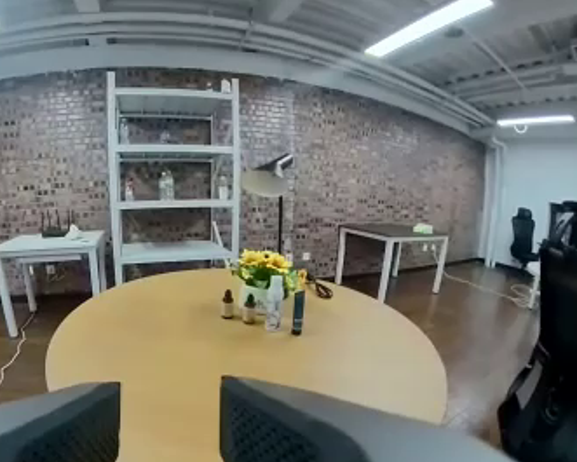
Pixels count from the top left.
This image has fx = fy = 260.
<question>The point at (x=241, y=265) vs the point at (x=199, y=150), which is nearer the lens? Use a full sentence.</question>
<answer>Looking at the point at (x=241, y=265) and the point at (x=199, y=150), what sits nearer the lens is the point at (x=241, y=265).</answer>
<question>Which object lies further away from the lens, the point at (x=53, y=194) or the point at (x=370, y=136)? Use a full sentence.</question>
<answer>Ranking the point at (x=53, y=194) and the point at (x=370, y=136) by depth, the farther comes out as the point at (x=370, y=136).</answer>
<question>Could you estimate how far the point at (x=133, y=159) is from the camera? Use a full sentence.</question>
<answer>In camera coordinates, the point at (x=133, y=159) has a depth of 2.13 m.</answer>
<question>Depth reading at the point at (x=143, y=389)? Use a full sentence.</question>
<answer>Measured from the camera, the point at (x=143, y=389) is 0.36 m away.</answer>
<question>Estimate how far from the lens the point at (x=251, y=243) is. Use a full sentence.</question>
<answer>Measured from the camera, the point at (x=251, y=243) is 2.90 m away.</answer>
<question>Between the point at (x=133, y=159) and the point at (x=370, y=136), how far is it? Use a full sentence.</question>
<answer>The straight-line distance between the point at (x=370, y=136) and the point at (x=133, y=159) is 2.96 m.</answer>
